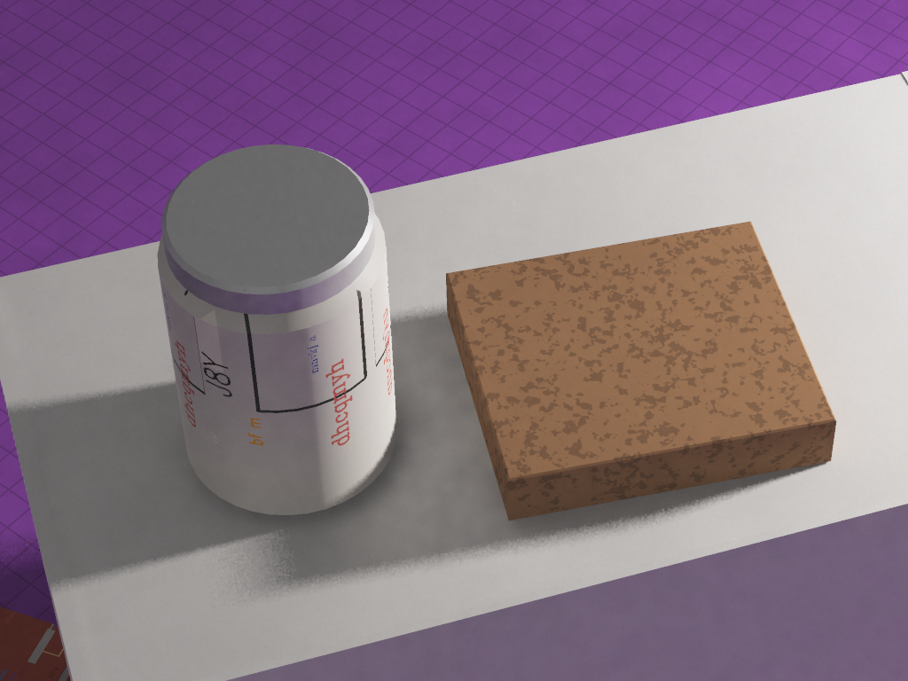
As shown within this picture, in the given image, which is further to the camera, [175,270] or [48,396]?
[48,396]

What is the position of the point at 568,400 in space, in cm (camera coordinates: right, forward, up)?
(4.8, 103.3, -2.5)

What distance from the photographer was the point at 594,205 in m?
1.150

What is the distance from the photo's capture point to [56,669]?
1.547 meters

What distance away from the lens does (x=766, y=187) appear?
3.790 ft

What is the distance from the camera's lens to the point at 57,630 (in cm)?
156.7

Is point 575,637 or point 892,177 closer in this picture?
point 575,637

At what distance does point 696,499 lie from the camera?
103.0 centimetres

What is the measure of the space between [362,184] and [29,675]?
67.8 centimetres

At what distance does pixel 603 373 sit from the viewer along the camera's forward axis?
3.419 feet

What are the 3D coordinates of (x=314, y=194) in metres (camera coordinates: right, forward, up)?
(-0.054, 0.963, 0.057)

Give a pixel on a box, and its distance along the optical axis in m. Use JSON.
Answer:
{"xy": [636, 370], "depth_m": 1.043}

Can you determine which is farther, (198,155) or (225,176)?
(198,155)

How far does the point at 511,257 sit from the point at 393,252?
0.177 ft

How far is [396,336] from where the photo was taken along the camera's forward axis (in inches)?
43.17

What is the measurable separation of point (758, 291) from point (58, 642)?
25.75 inches

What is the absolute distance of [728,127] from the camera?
3.883ft

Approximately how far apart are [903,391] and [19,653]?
27.44 inches
